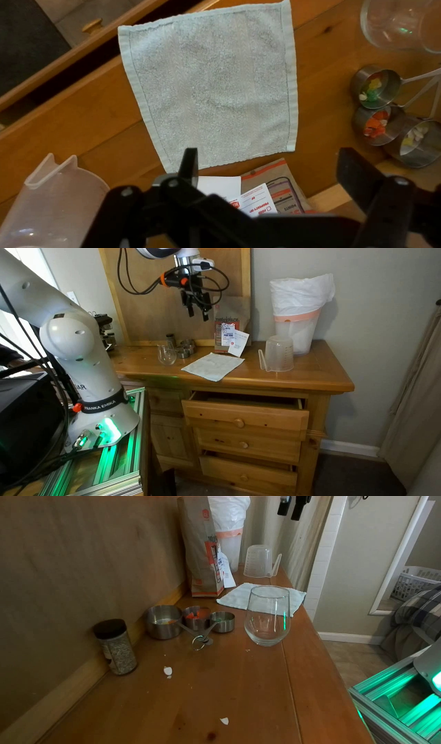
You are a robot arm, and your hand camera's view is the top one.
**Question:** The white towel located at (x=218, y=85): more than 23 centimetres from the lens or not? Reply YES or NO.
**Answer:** YES

